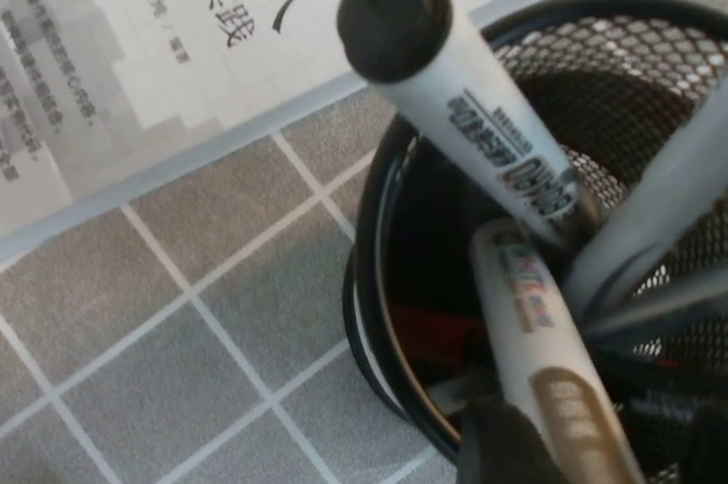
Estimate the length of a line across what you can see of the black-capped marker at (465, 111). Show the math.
True size ≈ 1.5 cm
Endpoints: (433, 144), (505, 70)
Size in the image = √((505 − 433)² + (144 − 70)²) = 103 px
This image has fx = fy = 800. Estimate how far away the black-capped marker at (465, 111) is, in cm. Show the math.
Depth = focal length × true size / size in the image = 800 × 1.5 / 103 = 11.7 cm
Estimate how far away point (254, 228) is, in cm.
23.5
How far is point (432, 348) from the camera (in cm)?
19.1
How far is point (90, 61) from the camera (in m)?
0.216
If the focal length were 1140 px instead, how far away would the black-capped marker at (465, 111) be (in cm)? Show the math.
Depth = focal length × true size / size in the image = 1140 × 1.5 / 103 = 16.6 cm
